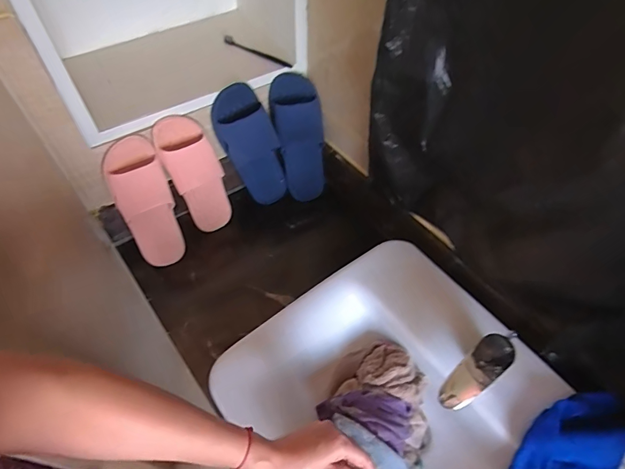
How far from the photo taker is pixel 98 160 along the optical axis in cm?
72.8

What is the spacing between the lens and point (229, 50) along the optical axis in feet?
2.757

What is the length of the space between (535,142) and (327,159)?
0.483m

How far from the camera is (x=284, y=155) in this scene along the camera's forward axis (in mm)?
863

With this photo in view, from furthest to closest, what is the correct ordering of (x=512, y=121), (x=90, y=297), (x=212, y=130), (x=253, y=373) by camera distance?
(x=90, y=297), (x=212, y=130), (x=253, y=373), (x=512, y=121)

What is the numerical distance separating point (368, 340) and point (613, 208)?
0.432m

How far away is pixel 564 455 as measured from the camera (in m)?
0.554

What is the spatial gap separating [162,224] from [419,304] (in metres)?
0.491

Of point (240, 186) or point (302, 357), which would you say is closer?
point (302, 357)

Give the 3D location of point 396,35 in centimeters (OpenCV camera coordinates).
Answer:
(10.8, -25.6, 53.2)

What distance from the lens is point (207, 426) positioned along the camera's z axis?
0.417 m

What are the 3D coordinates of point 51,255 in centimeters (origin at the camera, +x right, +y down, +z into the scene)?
(-51.8, 4.1, 82.2)

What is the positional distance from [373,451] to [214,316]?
0.372 meters

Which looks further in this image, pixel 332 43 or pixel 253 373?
pixel 332 43

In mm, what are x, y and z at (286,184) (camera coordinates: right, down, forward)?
(-58, -112, 922)

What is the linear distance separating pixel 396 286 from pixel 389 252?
6.2cm

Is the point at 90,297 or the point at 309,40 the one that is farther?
the point at 90,297

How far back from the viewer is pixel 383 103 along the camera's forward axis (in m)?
0.619

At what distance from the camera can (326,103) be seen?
919 millimetres

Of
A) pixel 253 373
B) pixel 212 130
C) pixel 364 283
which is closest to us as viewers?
pixel 253 373

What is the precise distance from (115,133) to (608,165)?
0.711 m

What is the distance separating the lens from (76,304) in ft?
3.008

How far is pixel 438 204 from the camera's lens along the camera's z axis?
28.87 inches
